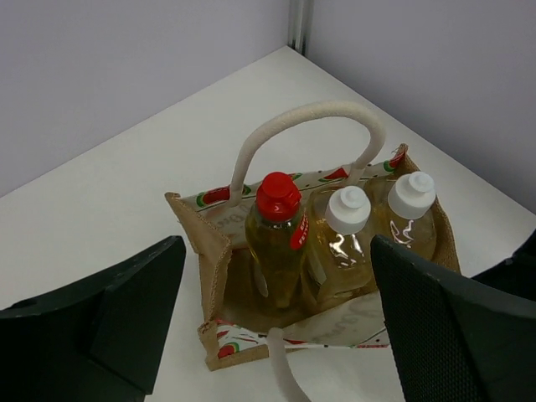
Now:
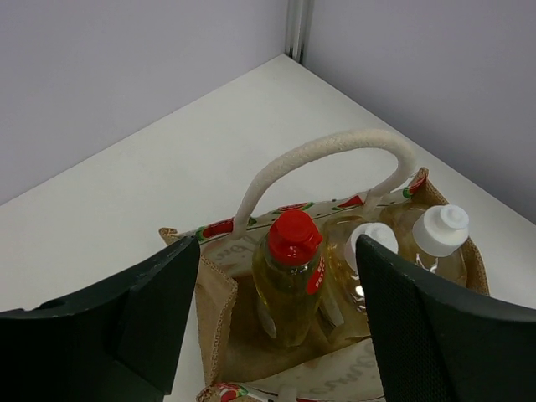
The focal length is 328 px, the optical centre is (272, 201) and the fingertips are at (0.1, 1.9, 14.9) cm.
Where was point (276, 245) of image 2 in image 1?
[263, 203]
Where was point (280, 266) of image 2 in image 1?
[267, 223]
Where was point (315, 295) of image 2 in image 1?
[298, 251]
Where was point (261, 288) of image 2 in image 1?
[254, 249]
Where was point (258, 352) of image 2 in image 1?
[255, 314]
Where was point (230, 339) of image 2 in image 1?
[227, 294]
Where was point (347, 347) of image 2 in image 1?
[334, 308]
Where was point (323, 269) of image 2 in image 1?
[306, 228]
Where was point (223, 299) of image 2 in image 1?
[218, 253]
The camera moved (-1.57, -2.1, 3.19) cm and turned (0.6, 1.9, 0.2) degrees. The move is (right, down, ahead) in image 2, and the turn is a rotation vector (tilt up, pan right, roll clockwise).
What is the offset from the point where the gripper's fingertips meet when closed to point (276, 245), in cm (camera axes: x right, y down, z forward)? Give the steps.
Same point in image 1: (263, 203)
Lens distortion: small
Corrected for the turn = (263, 203) rotated by (-0.6, -1.9, -0.2) degrees = (252, 206)
Disparity in y = 206 - 245 = -39 px
Pixels from centre = 206 - 201 = 5 px
Depth = (focal length * move down - pixels from centre * move ahead) / disparity = (328 * (-2.1) - 5 * 3.19) / (-39) = (-688.8 - 15.95) / (-39) = -704.75 / (-39) = 18.1 cm
Right of the camera = (x - centre x) * depth / focal length = (276 - 272) * 18.1 / 328 = 0.2 cm
Down from the camera = (y - centre y) * depth / focal length = (245 - 201) * 18.1 / 328 = 2.4 cm
From the fingertips = (right, down, depth) - fingertips = (0.2, 2.4, 18.1) - (0.1, 1.9, 14.9) = (0.1, 0.5, 3.2) cm
Between the fingers? no
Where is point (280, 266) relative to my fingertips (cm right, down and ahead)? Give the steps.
Same point in image 1: (267, 223)
Lens distortion: small
Corrected for the turn = (267, 223) rotated by (-0.6, -1.9, -0.2) degrees = (256, 227)
Disparity in y = 227 - 266 = -39 px
Pixels from centre = 227 - 201 = 26 px
Depth = (focal length * move down - pixels from centre * move ahead) / disparity = (328 * (-2.1) - 26 * 3.19) / (-39) = (-688.8 - 82.94) / (-39) = -771.74 / (-39) = 19.8 cm
Right of the camera = (x - centre x) * depth / focal length = (280 - 272) * 19.8 / 328 = 0.5 cm
Down from the camera = (y - centre y) * depth / focal length = (266 - 201) * 19.8 / 328 = 3.9 cm
From the fingertips = (right, down, depth) - fingertips = (0.5, 3.9, 19.8) - (0.1, 1.9, 14.9) = (0.4, 2.0, 4.9) cm
Between the fingers? no
